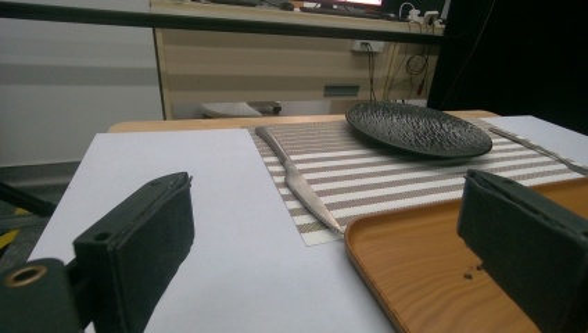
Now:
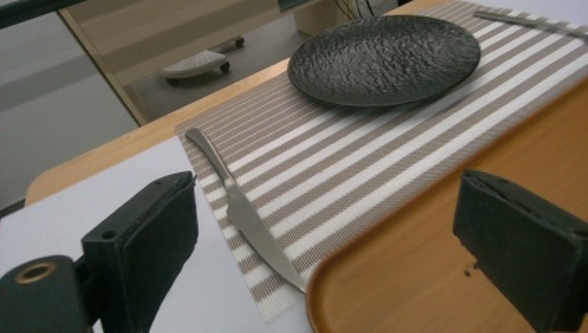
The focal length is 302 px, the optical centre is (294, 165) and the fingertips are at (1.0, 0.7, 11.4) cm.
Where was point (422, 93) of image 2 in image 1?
[445, 154]
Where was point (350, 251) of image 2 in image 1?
[380, 221]
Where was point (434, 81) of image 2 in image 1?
[455, 152]
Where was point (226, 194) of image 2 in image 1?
[285, 170]
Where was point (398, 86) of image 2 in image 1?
[427, 148]
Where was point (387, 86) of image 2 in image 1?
[419, 146]
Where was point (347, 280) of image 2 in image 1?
[373, 238]
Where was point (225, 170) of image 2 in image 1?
[285, 157]
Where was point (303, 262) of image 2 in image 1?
[341, 222]
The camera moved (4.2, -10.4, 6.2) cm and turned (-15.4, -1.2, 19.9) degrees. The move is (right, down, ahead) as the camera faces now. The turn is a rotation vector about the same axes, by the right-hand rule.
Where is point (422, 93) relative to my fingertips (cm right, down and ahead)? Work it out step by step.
Same point in image 1: (445, 154)
Lens distortion: small
With the camera's turn undone = (445, 154) rotated by (15.4, 1.2, -19.9) degrees = (436, 13)
Parallax in y = 13 − 93 = -80 px
Pixels from centre = 13 − 165 = -152 px
Depth = (focal length × move down − pixels from centre × move ahead) / parallax = (302 × (-10.4) − (-152) × 6.2) / (-80) = (-3140.8 − (-942.4)) / (-80) = -2198.4 / (-80) = 27.5 cm
Right of the camera = (x − centre x) × depth / focal length = (422 − 294) × 27.5 / 302 = 11.7 cm
Down from the camera = (y − centre y) × depth / focal length = (93 − 165) × 27.5 / 302 = -6.6 cm
From the fingertips = (right, down, depth) − fingertips = (11.7, -6.6, 27.5) − (1.0, 0.7, 11.4) = (10.7, -7.3, 16.1) cm
Between the fingers? no
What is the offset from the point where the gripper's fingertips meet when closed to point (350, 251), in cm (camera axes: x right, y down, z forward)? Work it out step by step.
Same point in image 1: (380, 221)
Lens distortion: small
With the camera's turn undone = (380, 221) rotated by (15.4, 1.2, -19.9) degrees = (387, 107)
Parallax in y = 107 − 251 = -144 px
Pixels from centre = 107 − 165 = -58 px
Depth = (focal length × move down − pixels from centre × move ahead) / parallax = (302 × (-10.4) − (-58) × 6.2) / (-144) = (-3140.8 − (-359.6)) / (-144) = -2781.2 / (-144) = 19.3 cm
Right of the camera = (x − centre x) × depth / focal length = (350 − 294) × 19.3 / 302 = 3.6 cm
Down from the camera = (y − centre y) × depth / focal length = (251 − 165) × 19.3 / 302 = 5.5 cm
From the fingertips = (right, down, depth) − fingertips = (3.6, 5.5, 19.3) − (1.0, 0.7, 11.4) = (2.6, 4.8, 7.9) cm
Between the fingers? no
